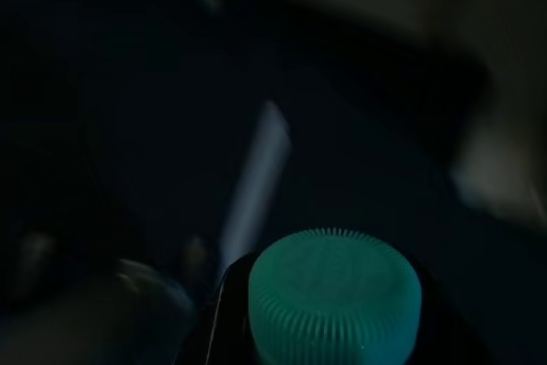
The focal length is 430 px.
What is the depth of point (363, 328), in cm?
6.0
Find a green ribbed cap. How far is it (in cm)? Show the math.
Pixel: (335, 296)
Endpoints: (250, 312), (419, 312)
Size in pixels = 419 - 250 = 169 px
Actual size ≈ 2.6 cm
Distance from the camera = focal length · actual size / size in pixels = 430 · 2.6 / 169 = 6.6 cm
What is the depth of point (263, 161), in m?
0.662
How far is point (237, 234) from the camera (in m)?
0.645
